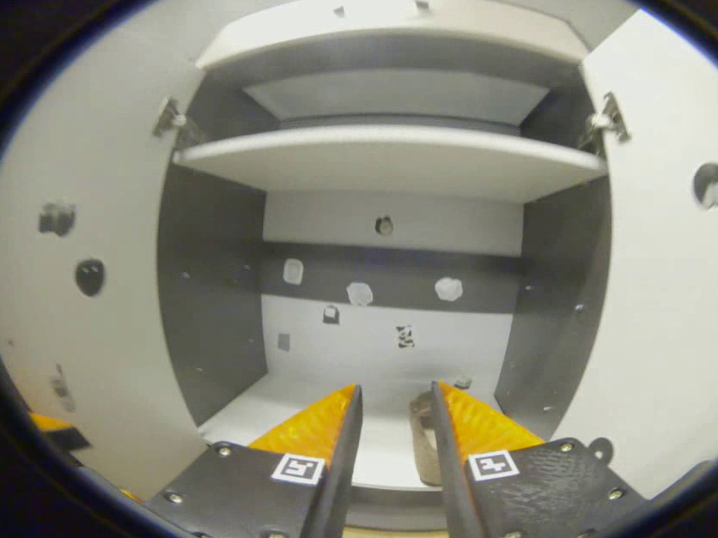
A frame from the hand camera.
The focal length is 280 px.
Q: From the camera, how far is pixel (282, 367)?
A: Roughly 0.543 meters
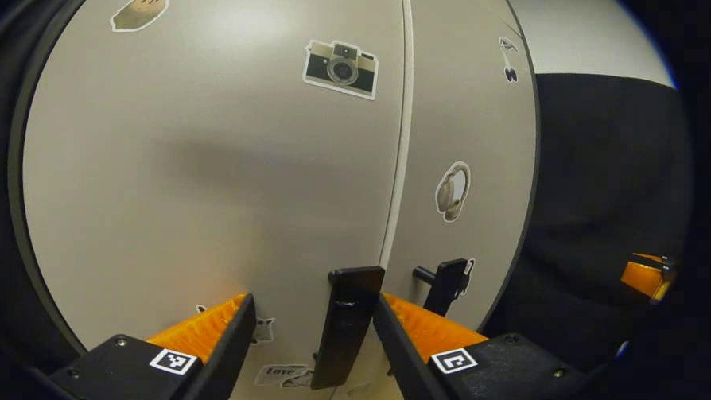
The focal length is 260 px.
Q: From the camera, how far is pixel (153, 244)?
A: Roughly 0.096 meters
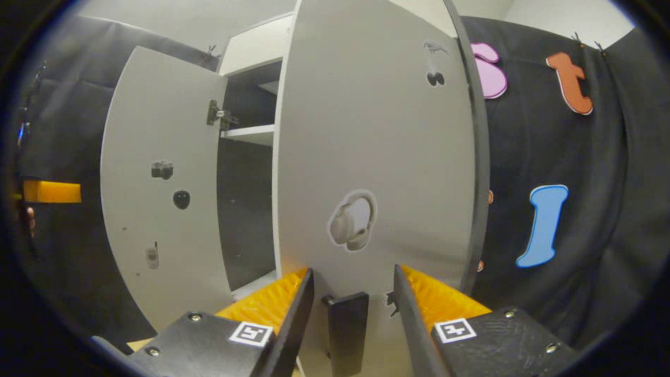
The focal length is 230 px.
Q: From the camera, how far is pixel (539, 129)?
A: Roughly 0.446 meters
